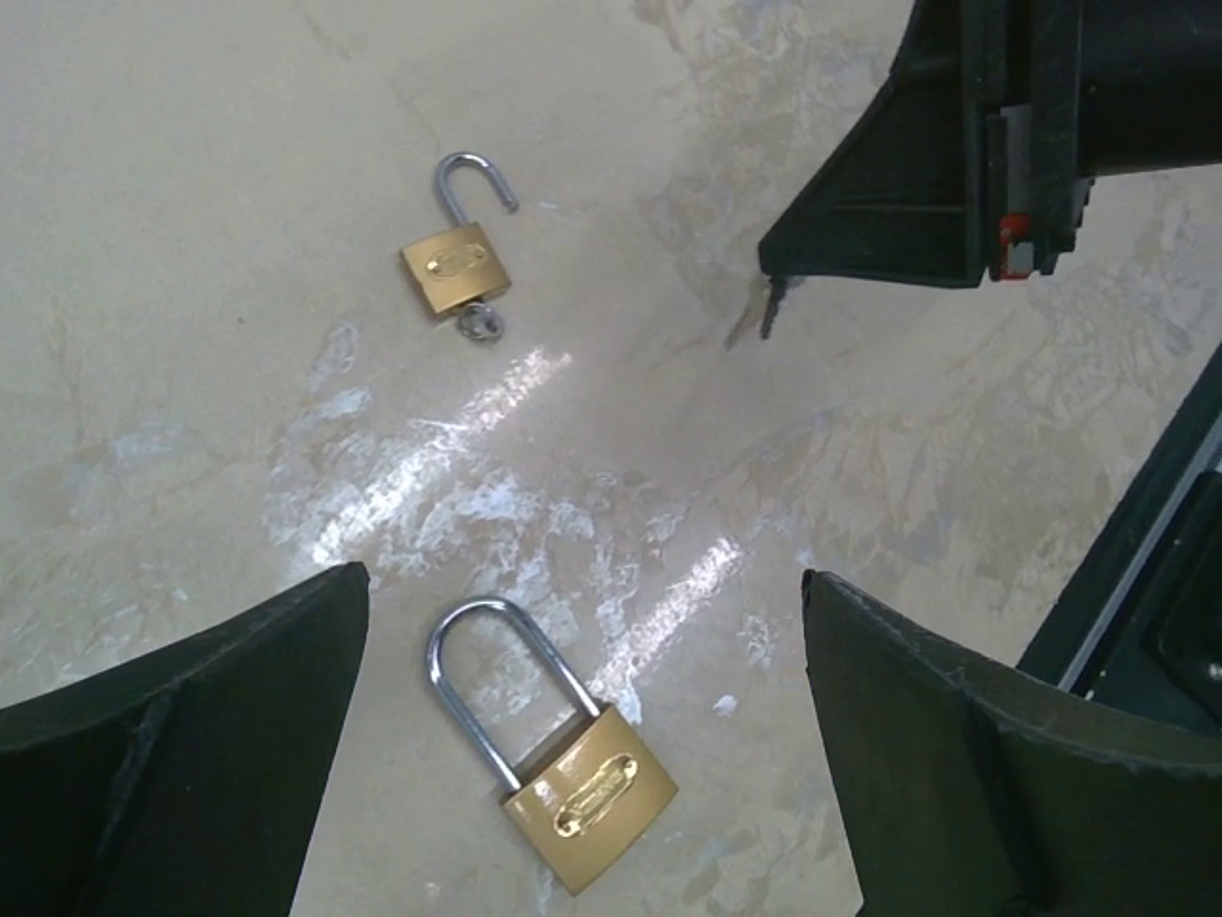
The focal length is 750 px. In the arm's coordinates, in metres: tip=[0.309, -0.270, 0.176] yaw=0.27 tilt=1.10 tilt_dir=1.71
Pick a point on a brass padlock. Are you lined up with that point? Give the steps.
Brass padlock: pixel (592, 801)
Spot straight below the gripper: (492, 615)
Gap right in the picture ≈ 0.040 m
Gap up in the picture ≈ -0.069 m
Picture right, in the arm's axes = (cos(yaw), sin(yaw)) = (cos(0.27), sin(0.27)) = (0.964, 0.267)
Picture up, in the arm's axes = (-sin(yaw), cos(yaw)) = (-0.267, 0.964)
Move = gap right * picture right + gap up * picture up = 0.040 * (0.964, 0.267) + (-0.069) * (-0.267, 0.964) = (0.057, -0.056) m
Target = tip + move = (0.309, -0.270) + (0.057, -0.056) = (0.366, -0.326) m
Length of the move = sqrt(0.057^2 + (-0.056)^2) = 0.080 m
Lined up (within 0.02 m)? 0.080 >= 0.02, so no
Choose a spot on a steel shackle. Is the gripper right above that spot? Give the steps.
Steel shackle: pixel (531, 635)
Spot straight below the gripper: (492, 615)
Gap right in the picture ≈ 0.016 m
Gap up in the picture ≈ -0.007 m
Picture right, in the arm's axes = (cos(yaw), sin(yaw)) = (cos(0.27), sin(0.27)) = (0.964, 0.267)
Picture up, in the arm's axes = (-sin(yaw), cos(yaw)) = (-0.267, 0.964)
Move = gap right * picture right + gap up * picture up = 0.016 * (0.964, 0.267) + (-0.007) * (-0.267, 0.964) = (0.017, -0.002) m
Target = tip + move = (0.309, -0.270) + (0.017, -0.002) = (0.326, -0.272) m
Length of the move = sqrt(0.017^2 + (-0.002)^2) = 0.017 m
Lined up (within 0.02 m)? 0.017 < 0.02, so yes
